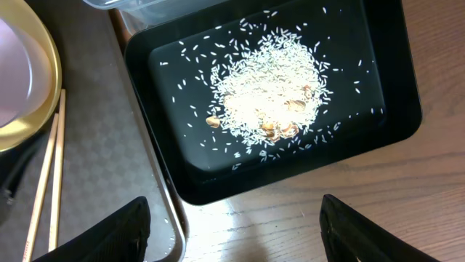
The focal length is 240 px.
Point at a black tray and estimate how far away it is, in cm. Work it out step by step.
Position in the image: (362, 25)
Edges: (147, 125), (408, 40)
Size in pixels = √((408 − 147)² + (125 − 40)²) = 274 px
True size ≈ 27.8 cm
Distance = focal length × true size ÷ size in pixels = 240 × 27.8 ÷ 274 = 24.4 cm
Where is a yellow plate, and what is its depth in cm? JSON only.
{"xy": [18, 14], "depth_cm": 23.5}
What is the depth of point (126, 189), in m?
0.290
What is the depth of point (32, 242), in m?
0.298
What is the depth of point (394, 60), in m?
0.252
